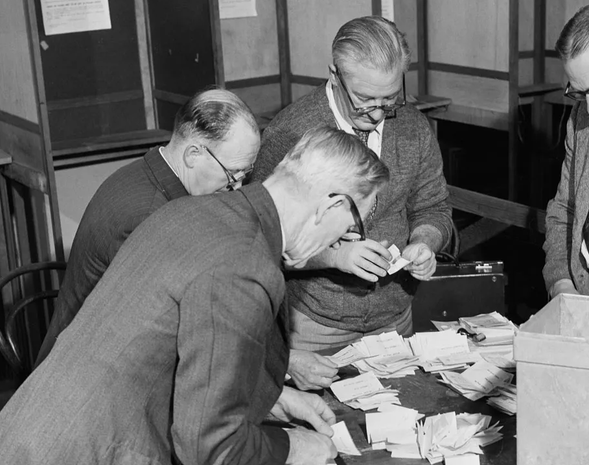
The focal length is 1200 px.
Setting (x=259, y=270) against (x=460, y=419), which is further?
(x=460, y=419)

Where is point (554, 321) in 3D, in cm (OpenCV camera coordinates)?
(51, 17, 233)

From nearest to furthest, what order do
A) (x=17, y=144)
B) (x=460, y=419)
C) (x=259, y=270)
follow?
(x=259, y=270) < (x=460, y=419) < (x=17, y=144)

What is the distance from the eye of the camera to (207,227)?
2.05 metres

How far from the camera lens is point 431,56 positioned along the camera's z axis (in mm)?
5714

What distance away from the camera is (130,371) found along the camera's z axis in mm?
2050

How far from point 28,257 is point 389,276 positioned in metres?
2.10

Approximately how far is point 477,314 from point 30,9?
1.83 metres

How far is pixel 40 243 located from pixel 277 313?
2431 mm

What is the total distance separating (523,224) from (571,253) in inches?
44.7

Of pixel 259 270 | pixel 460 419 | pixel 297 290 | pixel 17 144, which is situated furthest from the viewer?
pixel 17 144

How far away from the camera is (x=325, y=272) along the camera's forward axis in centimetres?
324

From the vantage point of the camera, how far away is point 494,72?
210 inches

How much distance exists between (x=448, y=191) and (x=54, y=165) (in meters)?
1.63

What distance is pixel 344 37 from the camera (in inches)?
121

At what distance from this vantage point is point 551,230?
10.1 feet

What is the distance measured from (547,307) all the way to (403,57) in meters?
0.96

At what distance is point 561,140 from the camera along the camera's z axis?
5675 millimetres

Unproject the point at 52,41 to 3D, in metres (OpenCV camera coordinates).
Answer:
(-1.00, -0.79, 5.15)

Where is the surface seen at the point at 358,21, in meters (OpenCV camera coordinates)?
(0.16, -0.53, 3.10)

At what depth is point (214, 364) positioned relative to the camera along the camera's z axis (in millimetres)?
1974

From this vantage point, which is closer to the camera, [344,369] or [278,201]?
[278,201]

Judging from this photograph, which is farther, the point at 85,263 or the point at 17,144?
the point at 17,144
